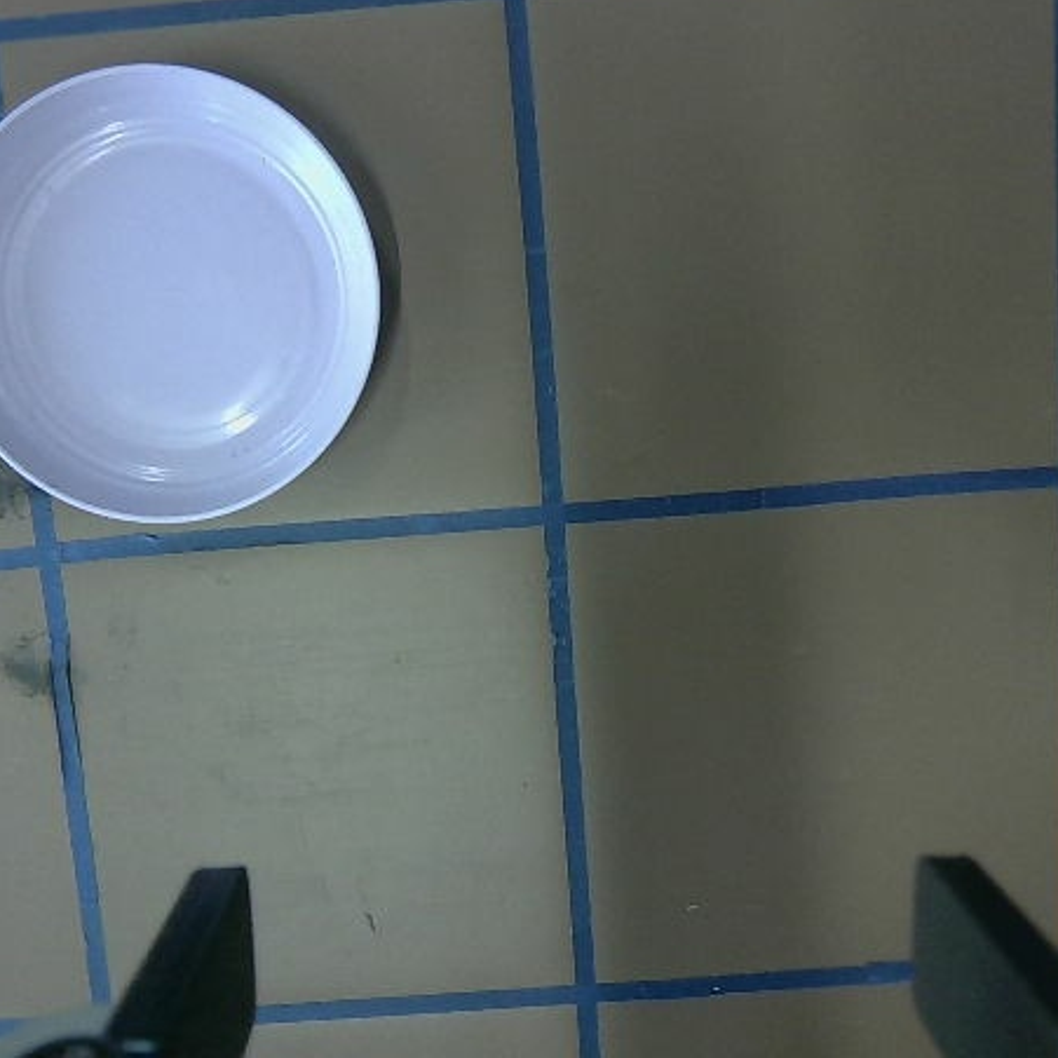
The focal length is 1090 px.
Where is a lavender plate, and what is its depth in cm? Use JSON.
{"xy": [156, 287], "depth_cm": 49.6}
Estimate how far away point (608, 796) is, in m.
0.521
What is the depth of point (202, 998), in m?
0.120
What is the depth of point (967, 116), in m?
0.484
